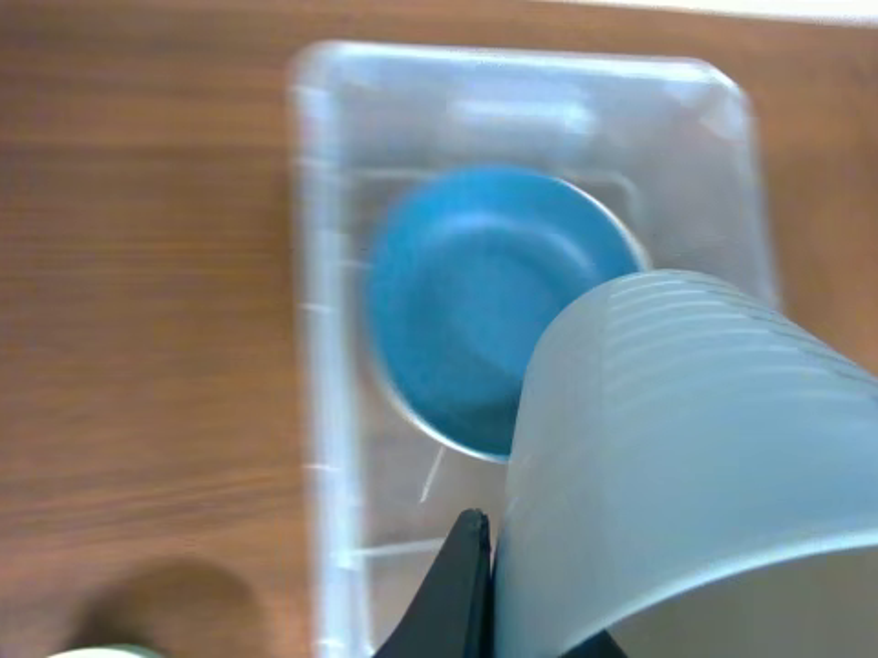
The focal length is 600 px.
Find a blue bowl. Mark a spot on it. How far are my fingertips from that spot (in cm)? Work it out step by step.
Where the fingertips would meet: pixel (501, 540), depth ≈ 9.5 cm
Blue bowl: pixel (498, 244), depth ≈ 44.5 cm
Forward = object depth − fingertip depth = 44.5 − 9.5 = 35.0 cm
Right of the fingertips ≈ -0.6 cm
Down from the fingertips ≈ -9.8 cm
Straight-line distance = √(forward² + right² + down²) = √(35.0² + (-0.6)² + (-9.8)²) = 36.4 cm
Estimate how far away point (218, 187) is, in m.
0.44
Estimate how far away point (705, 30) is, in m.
0.57
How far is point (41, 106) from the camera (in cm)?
42.3
